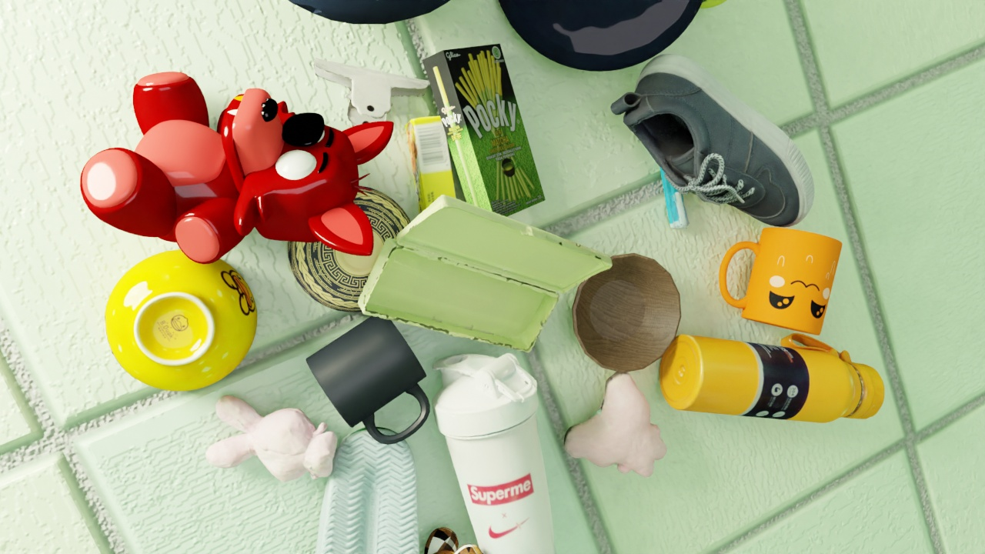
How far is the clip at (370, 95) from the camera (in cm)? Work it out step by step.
Edge pixels: (312, 63), (428, 86)
True span ≈ 10.4 cm
Apparent span = √((428 - 312)² + (86 - 63)²) = 118 px
Focal length ≈ 710 px
Depth = focal length · true span / apparent span = 710 · 10.4 / 118 = 62.6 cm
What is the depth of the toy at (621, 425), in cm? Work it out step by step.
Edge pixels: (632, 377), (569, 455)
True span ≈ 9.9 cm
Apparent span = √((632 - 569)² + (455 - 377)²) = 100 px
Depth = focal length · true span / apparent span = 710 · 9.9 / 100 = 70.3 cm
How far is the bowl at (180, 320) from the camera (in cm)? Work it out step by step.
Edge pixels: (104, 318), (257, 318)
True span ≈ 12.3 cm
Apparent span = 257 - 104 = 153 px
Depth = focal length · true span / apparent span = 710 · 12.3 / 153 = 57.1 cm
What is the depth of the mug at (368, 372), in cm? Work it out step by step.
Edge pixels: (343, 334), (410, 436)
True span ≈ 10.5 cm
Apparent span = √((410 - 343)² + (436 - 334)²) = 122 px
Depth = focal length · true span / apparent span = 710 · 10.5 / 122 = 61.1 cm
